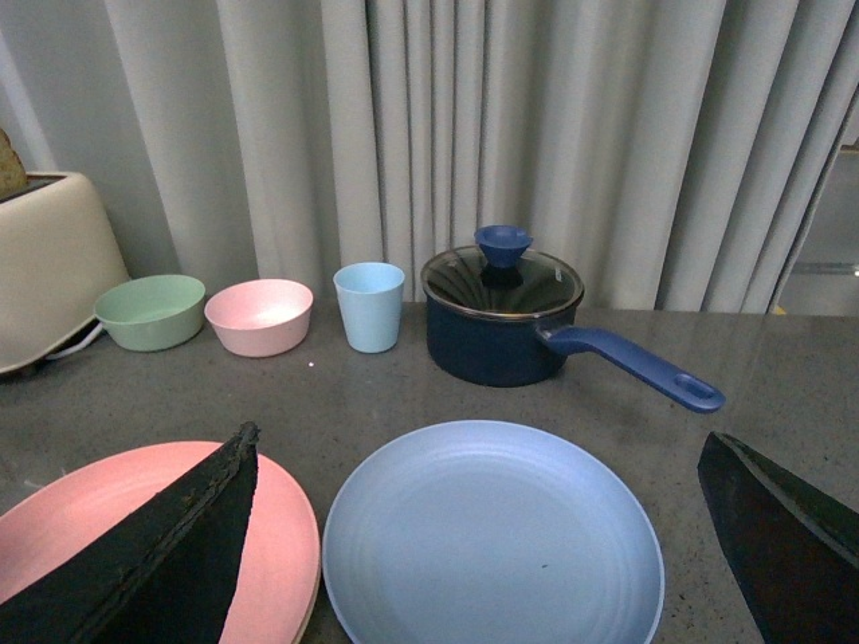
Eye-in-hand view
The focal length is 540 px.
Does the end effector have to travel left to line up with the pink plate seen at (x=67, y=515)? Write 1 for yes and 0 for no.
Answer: 1
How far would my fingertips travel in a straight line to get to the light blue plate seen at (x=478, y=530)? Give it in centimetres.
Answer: about 31.4 cm
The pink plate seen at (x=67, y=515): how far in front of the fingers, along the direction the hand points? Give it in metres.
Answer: about 0.180 m
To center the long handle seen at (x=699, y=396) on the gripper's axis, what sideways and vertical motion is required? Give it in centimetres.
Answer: 18.1 cm right, 15.9 cm down
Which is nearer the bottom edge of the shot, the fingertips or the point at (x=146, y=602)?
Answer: the point at (x=146, y=602)
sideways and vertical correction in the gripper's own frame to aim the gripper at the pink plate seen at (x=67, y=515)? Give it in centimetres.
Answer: 26.4 cm left, 23.2 cm down
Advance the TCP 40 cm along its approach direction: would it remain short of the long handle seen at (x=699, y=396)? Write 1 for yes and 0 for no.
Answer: 0
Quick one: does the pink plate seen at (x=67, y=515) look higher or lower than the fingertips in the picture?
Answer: lower
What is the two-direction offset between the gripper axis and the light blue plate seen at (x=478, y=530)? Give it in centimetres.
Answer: 2.7 cm right, 25.1 cm down
